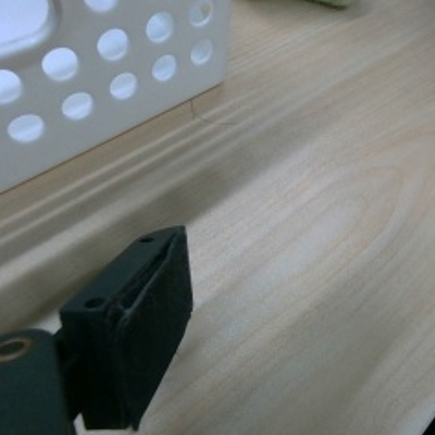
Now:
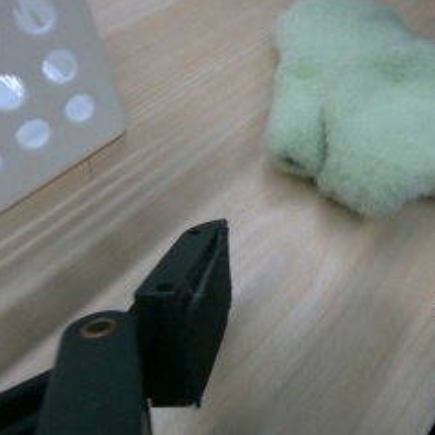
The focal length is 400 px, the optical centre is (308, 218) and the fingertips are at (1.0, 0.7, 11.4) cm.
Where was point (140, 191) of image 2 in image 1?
[235, 134]
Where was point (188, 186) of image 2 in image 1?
[276, 136]
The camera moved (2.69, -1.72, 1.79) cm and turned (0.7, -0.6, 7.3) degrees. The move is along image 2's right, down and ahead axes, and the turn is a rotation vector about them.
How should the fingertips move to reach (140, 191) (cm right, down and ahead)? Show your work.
Match in image 1: (235, 134)
Lens distortion: small
Without the rotation = (235, 134) rotated by (-0.7, 0.6, -7.3) degrees = (230, 149)
Parallax in x = 230 - 140 = 90 px
Pixels from centre = 230 - 308 = -78 px
Depth = (focal length × move right - pixels from centre × move ahead) / parallax = (400 × 2.69 - (-78) × 1.79) / 90 = (1076 - (-139.62)) / 90 = 1215.62 / 90 = 13.5 cm
Right of the camera = (x - centre x) × depth / focal length = (140 - 308) × 13.5 / 400 = -5.7 cm
Down from the camera = (y - centre y) × depth / focal length = (191 - 218) × 13.5 / 400 = -0.9 cm
Offset = (right, down, depth) - fingertips = (-5.7, -0.9, 13.5) - (1.0, 0.7, 11.4) = (-6.7, -1.6, 2.1) cm
Between the fingers? no
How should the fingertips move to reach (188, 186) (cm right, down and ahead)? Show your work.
Match in image 1: (276, 136)
Lens distortion: small
Without the rotation = (276, 136) rotated by (-0.7, 0.6, -7.3) degrees = (270, 146)
Parallax in x = 270 - 188 = 82 px
Pixels from centre = 270 - 308 = -38 px
Depth = (focal length × move right - pixels from centre × move ahead) / parallax = (400 × 2.69 - (-38) × 1.79) / 82 = (1076 - (-68.02)) / 82 = 1144.02 / 82 = 14.0 cm
Right of the camera = (x - centre x) × depth / focal length = (188 - 308) × 14.0 / 400 = -4.2 cm
Down from the camera = (y - centre y) × depth / focal length = (186 - 218) × 14.0 / 400 = -1.1 cm
Offset = (right, down, depth) - fingertips = (-4.2, -1.1, 14.0) - (1.0, 0.7, 11.4) = (-5.2, -1.8, 2.6) cm
Between the fingers? no
